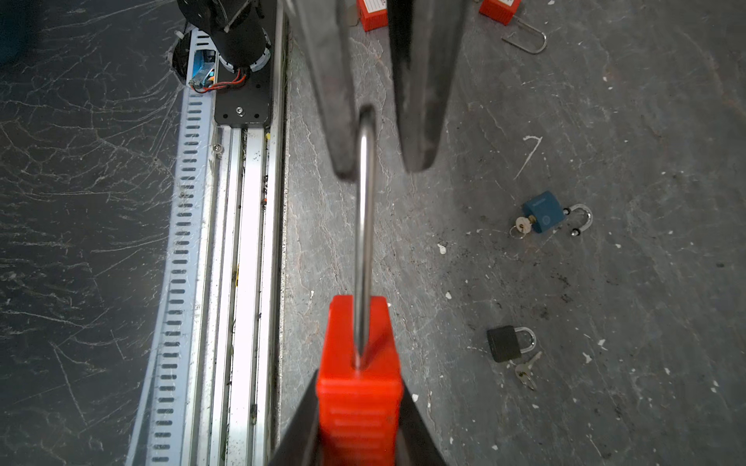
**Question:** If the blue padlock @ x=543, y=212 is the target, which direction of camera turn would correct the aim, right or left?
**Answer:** right

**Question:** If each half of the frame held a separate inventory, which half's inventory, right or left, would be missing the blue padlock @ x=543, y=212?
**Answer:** left

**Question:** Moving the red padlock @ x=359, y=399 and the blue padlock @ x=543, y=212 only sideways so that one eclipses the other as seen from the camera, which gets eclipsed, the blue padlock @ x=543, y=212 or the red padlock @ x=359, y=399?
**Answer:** the blue padlock

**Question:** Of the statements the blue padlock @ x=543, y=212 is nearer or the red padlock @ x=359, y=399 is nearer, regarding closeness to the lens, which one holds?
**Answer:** the red padlock is nearer

